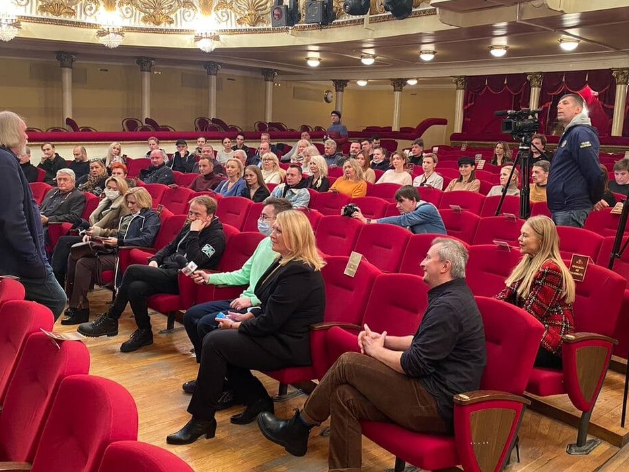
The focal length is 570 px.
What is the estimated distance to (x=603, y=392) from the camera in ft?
9.47

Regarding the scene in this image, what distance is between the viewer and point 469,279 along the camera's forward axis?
309 centimetres

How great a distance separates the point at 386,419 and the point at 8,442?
1178 mm

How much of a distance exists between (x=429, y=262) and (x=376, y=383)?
1.56 feet

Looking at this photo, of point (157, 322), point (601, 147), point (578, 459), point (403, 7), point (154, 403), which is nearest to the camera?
point (578, 459)

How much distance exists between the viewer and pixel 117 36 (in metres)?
9.82

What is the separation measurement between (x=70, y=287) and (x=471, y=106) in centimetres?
1025

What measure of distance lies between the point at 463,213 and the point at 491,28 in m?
4.16

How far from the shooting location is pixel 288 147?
11.3 m

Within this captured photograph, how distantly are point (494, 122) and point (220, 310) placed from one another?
10.5m

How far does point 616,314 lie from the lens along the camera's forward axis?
98.3 inches

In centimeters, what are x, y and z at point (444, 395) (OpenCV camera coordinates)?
(45, 55, 194)

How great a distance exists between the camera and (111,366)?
3.33 m

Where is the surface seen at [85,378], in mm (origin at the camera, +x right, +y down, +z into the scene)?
(-532, 330, 1365)

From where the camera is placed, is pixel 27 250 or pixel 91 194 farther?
pixel 91 194

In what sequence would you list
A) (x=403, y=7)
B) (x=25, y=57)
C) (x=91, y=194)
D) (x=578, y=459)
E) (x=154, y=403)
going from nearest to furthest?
(x=578, y=459) < (x=154, y=403) < (x=91, y=194) < (x=403, y=7) < (x=25, y=57)

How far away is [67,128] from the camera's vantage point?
12374 mm

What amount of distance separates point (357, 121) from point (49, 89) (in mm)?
8764

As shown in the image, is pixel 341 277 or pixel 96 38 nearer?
pixel 341 277

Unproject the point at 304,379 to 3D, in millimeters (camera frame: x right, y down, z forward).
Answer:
(-44, 651, 2611)

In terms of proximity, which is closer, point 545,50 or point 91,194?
point 91,194

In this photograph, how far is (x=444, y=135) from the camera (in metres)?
15.0

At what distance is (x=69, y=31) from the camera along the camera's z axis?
9966mm
